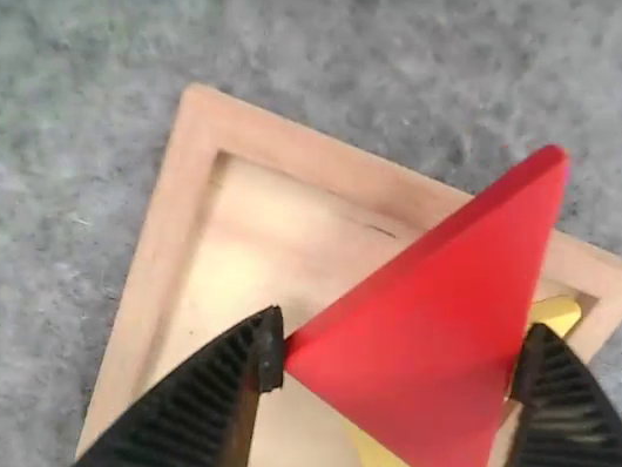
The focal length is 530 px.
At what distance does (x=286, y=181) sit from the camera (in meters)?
0.129

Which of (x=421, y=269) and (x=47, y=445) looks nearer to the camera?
(x=421, y=269)

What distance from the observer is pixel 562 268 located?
0.129 metres

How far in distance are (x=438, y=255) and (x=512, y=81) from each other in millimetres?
53

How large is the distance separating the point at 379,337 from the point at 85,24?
3.55 inches

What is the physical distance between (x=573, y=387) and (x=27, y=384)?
0.144 metres

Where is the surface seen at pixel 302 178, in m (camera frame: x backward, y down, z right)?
(-0.125, -0.013, -0.002)

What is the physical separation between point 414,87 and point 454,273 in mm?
48

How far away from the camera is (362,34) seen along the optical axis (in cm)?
11.8

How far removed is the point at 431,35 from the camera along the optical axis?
0.390ft

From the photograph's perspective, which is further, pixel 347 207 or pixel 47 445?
pixel 47 445

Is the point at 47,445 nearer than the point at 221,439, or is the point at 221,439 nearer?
the point at 221,439

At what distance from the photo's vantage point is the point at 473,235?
0.312ft

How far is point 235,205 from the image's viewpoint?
13.1 centimetres

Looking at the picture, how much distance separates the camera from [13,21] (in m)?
0.114

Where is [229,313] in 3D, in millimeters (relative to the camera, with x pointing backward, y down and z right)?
(-145, 22, -22)

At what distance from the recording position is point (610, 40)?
0.121 m

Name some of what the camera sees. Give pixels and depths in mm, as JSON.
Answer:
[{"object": "square wooden tray", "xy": [168, 242], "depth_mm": 132}, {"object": "red triangle", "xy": [438, 347], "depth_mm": 108}]
